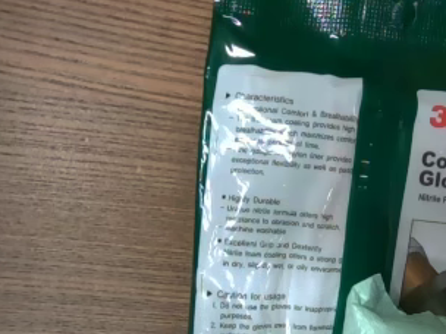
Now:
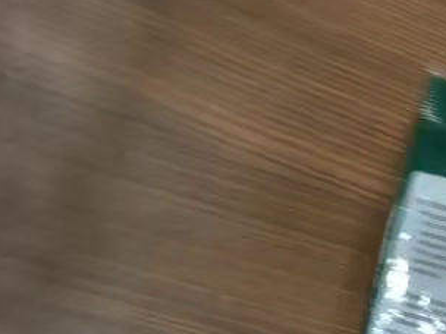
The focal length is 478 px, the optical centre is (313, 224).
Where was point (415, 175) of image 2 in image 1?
[221, 69]
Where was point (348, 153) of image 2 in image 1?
[145, 60]
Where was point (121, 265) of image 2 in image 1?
out of view
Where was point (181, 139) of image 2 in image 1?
out of view
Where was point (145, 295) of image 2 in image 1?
out of view
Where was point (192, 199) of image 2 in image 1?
out of view
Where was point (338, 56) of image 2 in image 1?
out of view
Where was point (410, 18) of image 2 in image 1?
out of view
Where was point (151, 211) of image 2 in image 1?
out of view
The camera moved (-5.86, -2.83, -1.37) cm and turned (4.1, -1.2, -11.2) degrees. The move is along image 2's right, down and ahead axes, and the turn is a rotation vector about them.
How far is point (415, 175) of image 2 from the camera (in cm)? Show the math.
In image 1: (221, 69)
Lens distortion: small
With the camera's turn undone = (221, 69) rotated by (-4.1, 1.2, 11.2) degrees = (261, 93)
Parallax in x = 261 − 415 = -154 px
Pixels from centre = 261 − 313 = -52 px
Depth = (focal length × move right − pixels from centre × move ahead) / parallax = (478 × (-5.86) − (-52) × (-1.37)) / (-154) = (-2801.08 − 71.24) / (-154) = -2872.32 / (-154) = 18.7 cm
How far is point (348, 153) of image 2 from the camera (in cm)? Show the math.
In image 1: (145, 60)
Lens distortion: small
With the camera's turn undone = (145, 60) rotated by (-4.1, 1.2, 11.2) degrees = (191, 71)
Parallax in x = 191 − 348 = -157 px
Pixels from centre = 191 − 313 = -122 px
Depth = (focal length × move right − pixels from centre × move ahead) / parallax = (478 × (-5.86) − (-122) × (-1.37)) / (-157) = (-2801.08 − 167.14) / (-157) = -2968.22 / (-157) = 18.9 cm
